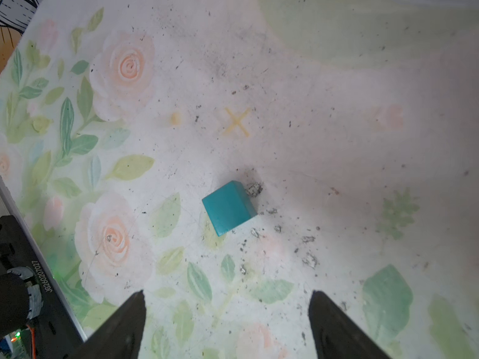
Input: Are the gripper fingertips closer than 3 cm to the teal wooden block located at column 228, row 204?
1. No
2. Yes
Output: 1.
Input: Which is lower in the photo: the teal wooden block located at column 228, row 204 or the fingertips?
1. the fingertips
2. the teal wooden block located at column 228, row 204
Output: 1.
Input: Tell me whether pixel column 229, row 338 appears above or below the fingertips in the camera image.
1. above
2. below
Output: 2.
